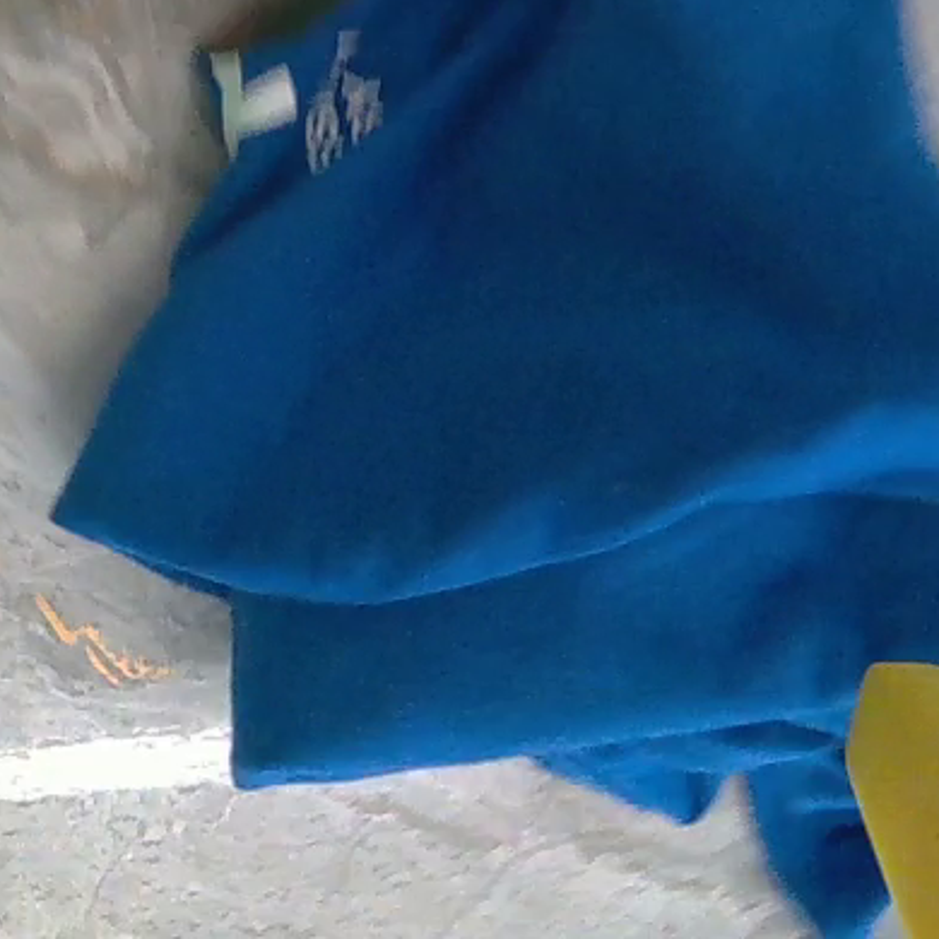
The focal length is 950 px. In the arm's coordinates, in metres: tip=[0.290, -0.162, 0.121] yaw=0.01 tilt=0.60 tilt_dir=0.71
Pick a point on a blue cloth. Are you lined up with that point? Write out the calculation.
Blue cloth: pixel (591, 396)
Spot straight below the gripper: (194, 549)
Error right in the image ≈ 0.053 m
Error up in the image ≈ 0.026 m
Image right, in the arm's axes = (cos(yaw), sin(yaw)) = (cos(0.01), sin(0.01)) = (1.000, 0.010)
Image up, in the arm's axes = (-sin(yaw), cos(yaw)) = (-0.010, 1.000)
Move = error right × image right + error up × image up = 0.053 × (1.000, 0.010) + 0.026 × (-0.010, 1.000) = (0.053, 0.027) m
Target = tip + move = (0.290, -0.162) + (0.053, 0.027) = (0.343, -0.135) m
Length of the move = √(0.053² + 0.027²) = 0.059 m
Lined up (within 0.02 m)? 0.059 ≥ 0.02, so no
